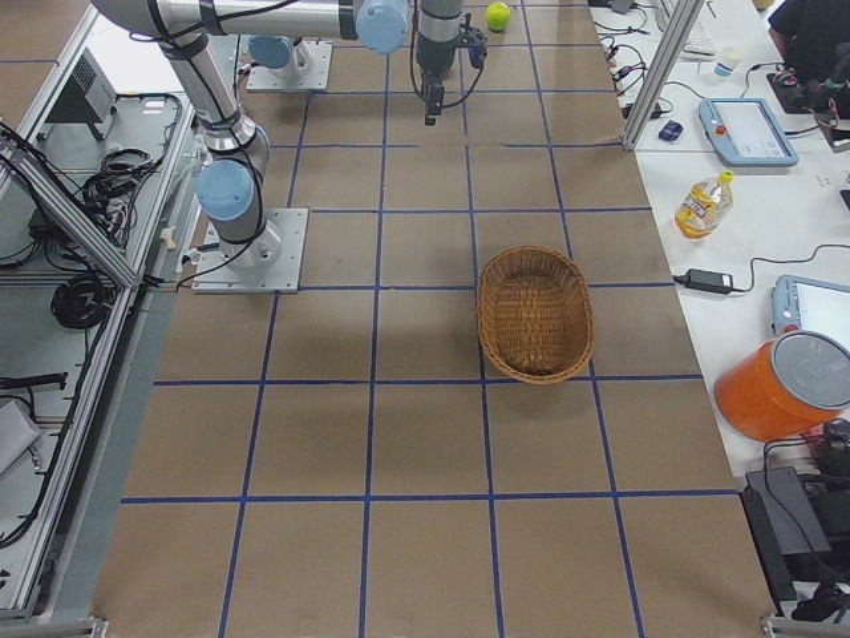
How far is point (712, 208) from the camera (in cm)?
126.0
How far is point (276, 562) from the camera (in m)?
0.892
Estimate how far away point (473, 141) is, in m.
1.436
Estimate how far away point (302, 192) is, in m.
1.336
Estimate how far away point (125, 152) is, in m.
2.332
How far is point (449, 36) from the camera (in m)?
0.874
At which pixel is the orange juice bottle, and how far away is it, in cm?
(707, 205), 126.0 cm
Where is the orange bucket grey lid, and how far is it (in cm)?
(790, 384), 91.7 cm
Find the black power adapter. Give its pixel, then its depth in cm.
(708, 281), 125.4 cm
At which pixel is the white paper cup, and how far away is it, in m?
(732, 57), 1.639 m
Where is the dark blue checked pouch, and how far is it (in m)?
(672, 129), 1.524 m
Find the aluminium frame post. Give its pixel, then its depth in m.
(680, 31), 1.107 m
